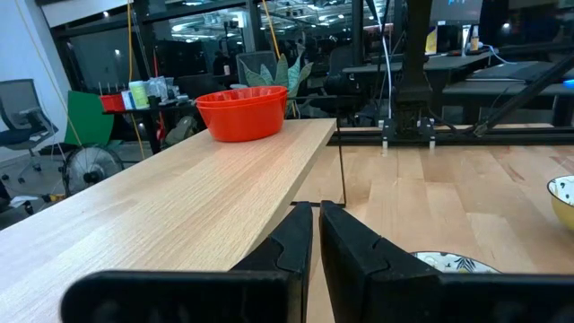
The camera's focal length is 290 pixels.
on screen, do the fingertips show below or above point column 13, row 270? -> Above.
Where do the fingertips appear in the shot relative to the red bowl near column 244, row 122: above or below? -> Below.
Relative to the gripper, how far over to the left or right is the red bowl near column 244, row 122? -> 2.6 inches to the left.
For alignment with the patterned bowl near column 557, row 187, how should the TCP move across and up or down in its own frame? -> 13.4 inches to the right / 4.0 inches down.
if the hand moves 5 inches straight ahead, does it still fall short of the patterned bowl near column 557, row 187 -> Yes.
